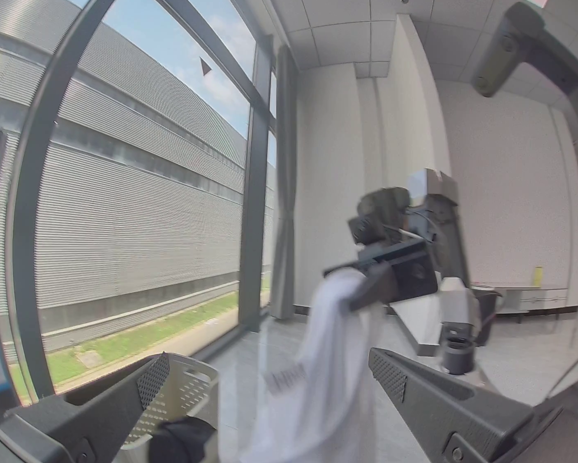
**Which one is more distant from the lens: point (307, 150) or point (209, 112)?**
Point (307, 150) is the more distant one.

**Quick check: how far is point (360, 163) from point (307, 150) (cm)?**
It's about 53cm.

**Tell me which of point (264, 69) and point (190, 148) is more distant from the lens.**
My answer is point (264, 69).

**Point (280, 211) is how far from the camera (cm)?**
About 182cm from the camera.

